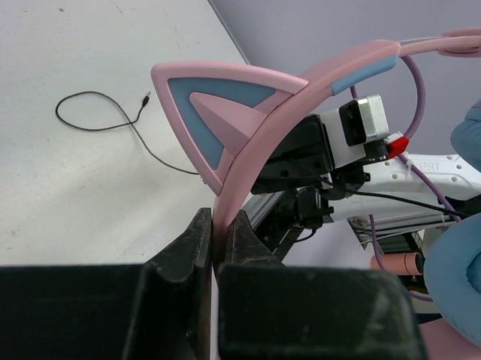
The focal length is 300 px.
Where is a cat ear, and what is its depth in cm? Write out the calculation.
Pixel: (213, 112)
Opposite edges: (168, 63), (255, 132)
Apparent size = sqrt((255 - 168)^2 + (132 - 63)^2) = 111 px
Real size ≈ 3.8 cm
Depth = focal length * real size / apparent size = 300 * 3.8 / 111 = 10.3 cm
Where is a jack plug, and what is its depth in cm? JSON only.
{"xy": [146, 96], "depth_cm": 55.9}
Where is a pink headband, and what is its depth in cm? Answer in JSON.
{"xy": [252, 169], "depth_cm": 11.2}
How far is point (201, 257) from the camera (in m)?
0.086
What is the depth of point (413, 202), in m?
0.469
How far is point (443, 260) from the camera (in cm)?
16.9
